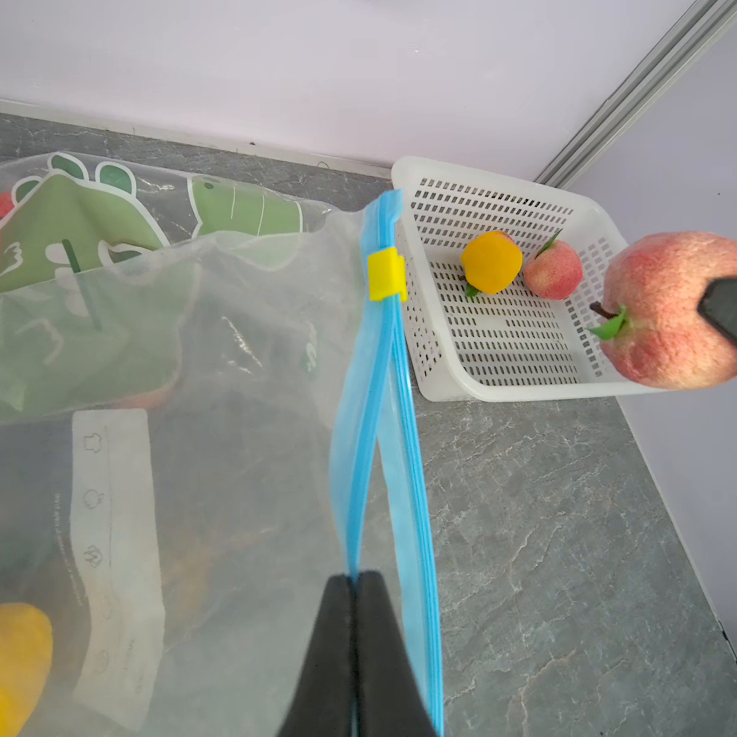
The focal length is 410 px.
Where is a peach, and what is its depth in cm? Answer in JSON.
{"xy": [553, 272], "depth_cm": 53.7}
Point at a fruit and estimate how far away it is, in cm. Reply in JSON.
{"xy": [664, 349], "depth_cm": 18.2}
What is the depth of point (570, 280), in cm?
54.0
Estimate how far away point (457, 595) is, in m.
0.375
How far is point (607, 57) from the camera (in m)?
0.546
